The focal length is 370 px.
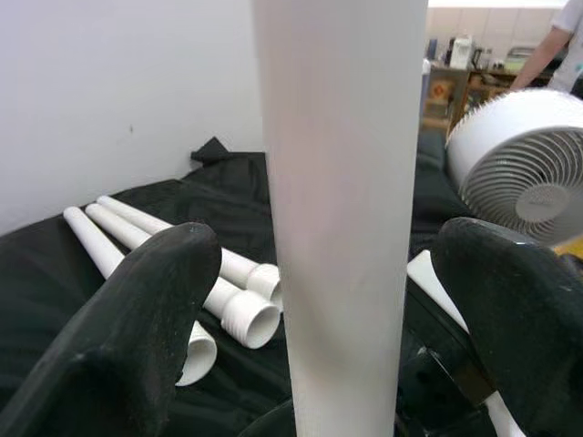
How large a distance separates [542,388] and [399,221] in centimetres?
3.7

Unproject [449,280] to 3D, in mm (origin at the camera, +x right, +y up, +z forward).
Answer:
(37, -15, 90)

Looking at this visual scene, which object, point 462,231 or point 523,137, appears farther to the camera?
point 523,137

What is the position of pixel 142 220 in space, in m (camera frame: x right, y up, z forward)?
(-0.248, -0.005, 0.597)

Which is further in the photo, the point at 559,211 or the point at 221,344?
the point at 559,211

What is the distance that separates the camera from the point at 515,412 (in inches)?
2.61

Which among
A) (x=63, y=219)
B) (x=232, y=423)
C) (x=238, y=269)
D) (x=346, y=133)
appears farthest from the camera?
(x=63, y=219)

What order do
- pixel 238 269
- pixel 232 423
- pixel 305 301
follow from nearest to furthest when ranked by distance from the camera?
pixel 305 301 → pixel 232 423 → pixel 238 269

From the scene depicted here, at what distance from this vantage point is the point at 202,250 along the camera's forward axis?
89 millimetres

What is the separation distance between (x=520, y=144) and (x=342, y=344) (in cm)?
61.3

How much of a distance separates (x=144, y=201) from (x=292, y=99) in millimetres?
751

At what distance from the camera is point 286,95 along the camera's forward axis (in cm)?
6.8

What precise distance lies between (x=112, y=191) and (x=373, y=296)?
2.473 feet

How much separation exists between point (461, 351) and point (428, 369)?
0.014 meters

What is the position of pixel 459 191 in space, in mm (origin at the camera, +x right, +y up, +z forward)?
(269, 43, 613)

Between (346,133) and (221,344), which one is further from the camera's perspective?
(221,344)

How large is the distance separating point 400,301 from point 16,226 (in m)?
0.672

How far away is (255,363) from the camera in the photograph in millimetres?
363

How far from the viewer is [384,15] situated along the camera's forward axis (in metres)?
0.061

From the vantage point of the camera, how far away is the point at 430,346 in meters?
0.116

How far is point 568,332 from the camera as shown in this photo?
58 millimetres

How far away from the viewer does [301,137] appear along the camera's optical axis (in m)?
0.069

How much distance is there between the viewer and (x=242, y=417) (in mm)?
306
